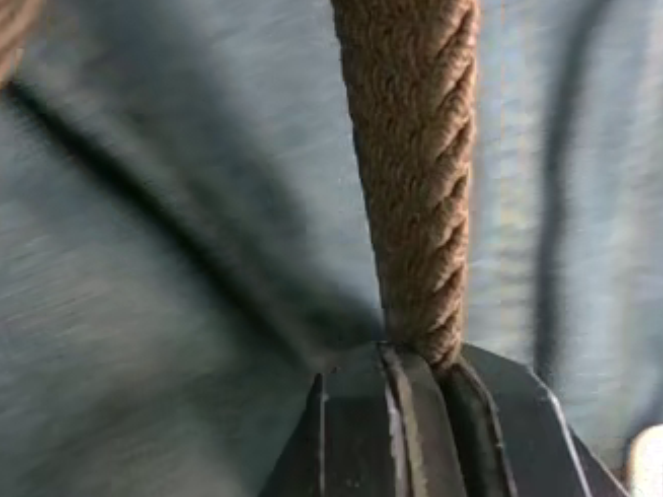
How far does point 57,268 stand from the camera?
10.9cm

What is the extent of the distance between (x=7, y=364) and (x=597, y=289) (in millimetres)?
105

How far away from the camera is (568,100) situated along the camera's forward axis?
15.2 centimetres

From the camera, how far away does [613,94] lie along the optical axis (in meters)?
0.16

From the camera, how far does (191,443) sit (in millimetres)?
113

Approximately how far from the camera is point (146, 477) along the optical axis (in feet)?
0.36

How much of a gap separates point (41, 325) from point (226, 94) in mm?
41

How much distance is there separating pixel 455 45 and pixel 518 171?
0.08 meters

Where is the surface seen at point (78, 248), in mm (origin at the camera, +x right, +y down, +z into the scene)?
(-34, 0, 110)

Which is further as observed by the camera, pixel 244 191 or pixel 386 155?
pixel 244 191

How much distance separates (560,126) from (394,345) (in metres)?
0.08

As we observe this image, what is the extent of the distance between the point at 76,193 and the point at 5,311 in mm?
18

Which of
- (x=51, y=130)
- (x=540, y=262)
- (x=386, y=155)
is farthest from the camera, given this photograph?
(x=540, y=262)

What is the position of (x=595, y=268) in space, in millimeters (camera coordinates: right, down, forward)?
(51, 4, 152)

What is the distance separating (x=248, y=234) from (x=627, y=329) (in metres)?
0.08

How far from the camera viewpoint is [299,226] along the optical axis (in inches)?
4.67

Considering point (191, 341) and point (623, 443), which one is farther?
point (623, 443)

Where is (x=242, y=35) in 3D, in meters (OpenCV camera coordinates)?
(-0.013, -0.030, 0.120)

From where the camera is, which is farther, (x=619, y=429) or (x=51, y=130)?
(x=619, y=429)

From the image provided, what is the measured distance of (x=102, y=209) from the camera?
0.369 feet

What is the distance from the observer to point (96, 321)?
110 millimetres

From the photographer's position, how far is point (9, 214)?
106 mm

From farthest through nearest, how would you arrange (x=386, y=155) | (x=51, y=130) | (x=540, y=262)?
(x=540, y=262) → (x=51, y=130) → (x=386, y=155)
